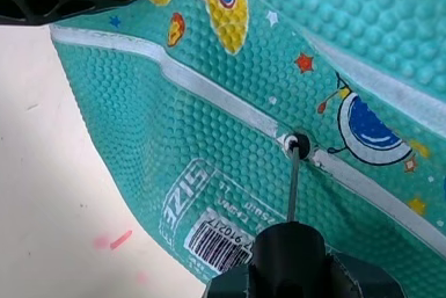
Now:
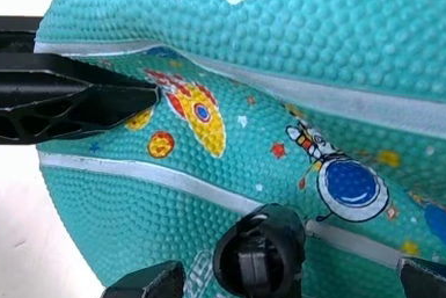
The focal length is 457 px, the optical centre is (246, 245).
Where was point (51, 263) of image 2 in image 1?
[65, 131]
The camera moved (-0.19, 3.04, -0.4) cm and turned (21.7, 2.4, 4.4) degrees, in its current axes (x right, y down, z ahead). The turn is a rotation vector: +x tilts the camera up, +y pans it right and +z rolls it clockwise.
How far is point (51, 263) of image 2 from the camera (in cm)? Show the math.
Same point in image 1: (65, 131)
Lens distortion: small
Without the rotation = (65, 131) rotated by (-21.7, -2.4, -4.4) degrees = (44, 321)
Shift in y = 321 - 263 = 58 px
Pixels from centre = 321 - 245 = 76 px
Depth = (focal length × move down - pixels from centre × move ahead) / shift = (457 × 3.04 - 76 × (-0.4)) / 58 = (1389.28 - (-30.4)) / 58 = 1419.68 / 58 = 24.5 cm
